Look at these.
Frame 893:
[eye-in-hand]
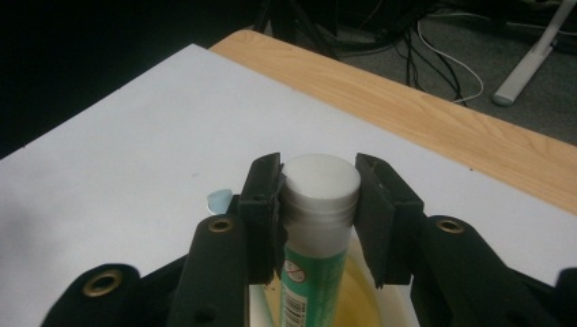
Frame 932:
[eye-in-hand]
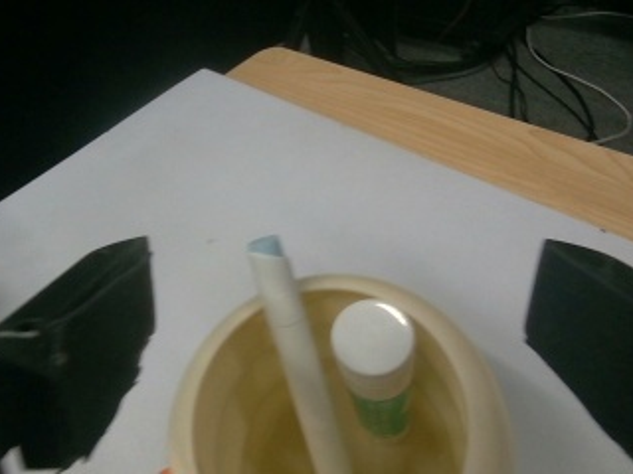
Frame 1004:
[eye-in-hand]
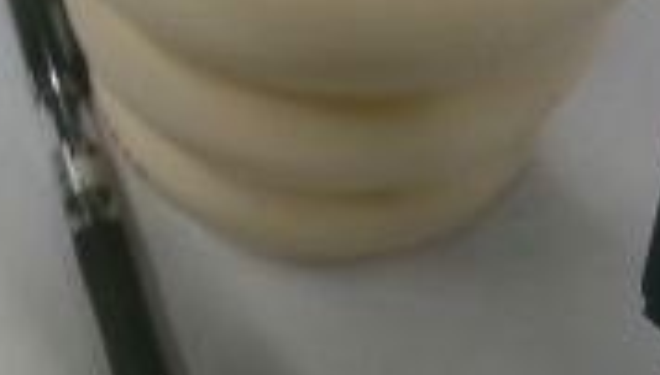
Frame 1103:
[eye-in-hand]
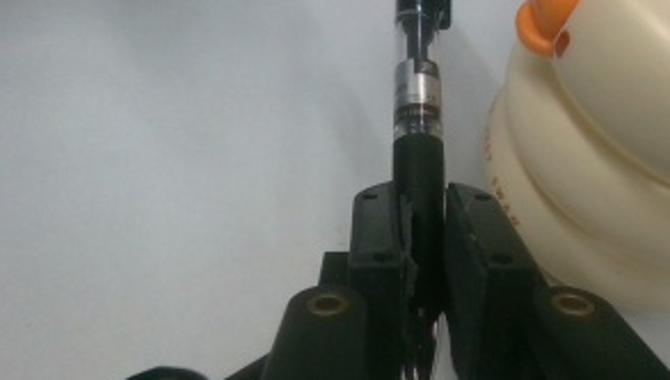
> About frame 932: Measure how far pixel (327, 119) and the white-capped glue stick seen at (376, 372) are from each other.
roughly 28.0 cm
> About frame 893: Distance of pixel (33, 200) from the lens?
The depth is 28.8 cm.
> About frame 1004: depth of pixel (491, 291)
Roughly 18.1 cm.
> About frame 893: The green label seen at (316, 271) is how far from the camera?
Roughly 9.1 cm.
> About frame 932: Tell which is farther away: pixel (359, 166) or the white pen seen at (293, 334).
Pixel (359, 166) is further.
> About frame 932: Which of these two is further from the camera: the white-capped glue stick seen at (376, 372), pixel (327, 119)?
Pixel (327, 119), it's more distant.
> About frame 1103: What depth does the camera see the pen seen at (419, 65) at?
Approximately 12.6 cm.
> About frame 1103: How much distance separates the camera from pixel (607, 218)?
The depth is 11.7 cm.
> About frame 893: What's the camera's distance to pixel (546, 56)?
Looks like 122.3 cm.
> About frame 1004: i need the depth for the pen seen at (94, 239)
Maybe 16.6 cm.
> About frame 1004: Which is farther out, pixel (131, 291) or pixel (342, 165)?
Pixel (131, 291) is further.
